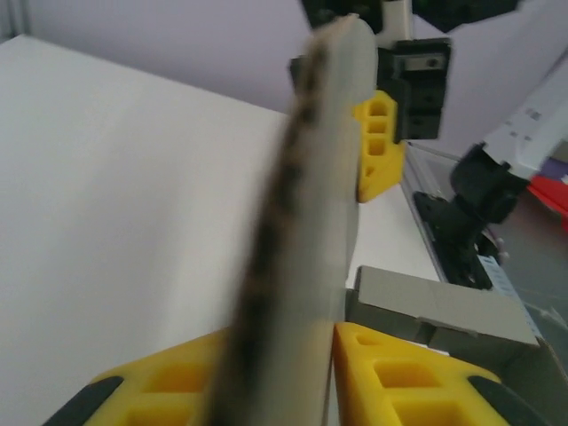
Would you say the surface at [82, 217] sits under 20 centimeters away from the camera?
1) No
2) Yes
1

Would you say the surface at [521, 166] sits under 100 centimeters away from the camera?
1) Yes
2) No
1

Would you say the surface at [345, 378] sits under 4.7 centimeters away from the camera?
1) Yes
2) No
2

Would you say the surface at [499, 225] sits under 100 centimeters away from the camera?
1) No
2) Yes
2

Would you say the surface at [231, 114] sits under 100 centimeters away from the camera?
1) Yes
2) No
1

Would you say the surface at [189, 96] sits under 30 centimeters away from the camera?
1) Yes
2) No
2

